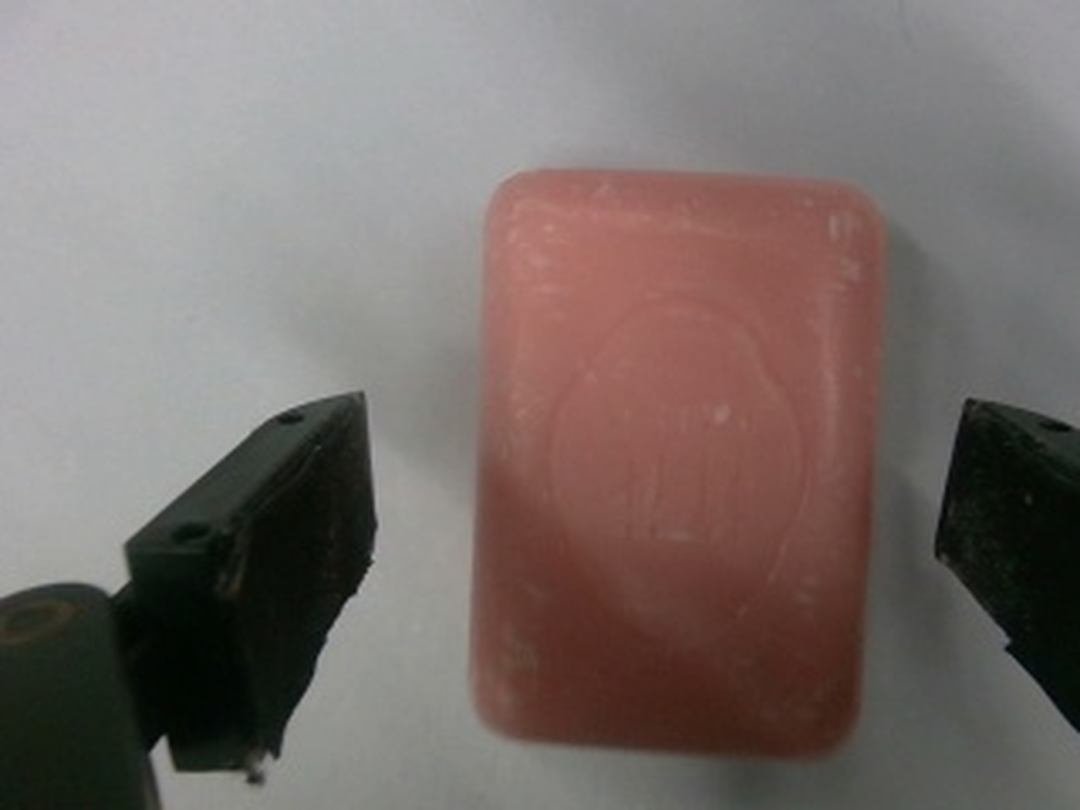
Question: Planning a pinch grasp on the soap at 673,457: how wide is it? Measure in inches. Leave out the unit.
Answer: 2.0

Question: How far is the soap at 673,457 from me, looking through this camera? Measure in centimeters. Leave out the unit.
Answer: 9.1

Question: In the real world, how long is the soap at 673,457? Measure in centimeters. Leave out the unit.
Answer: 7.4

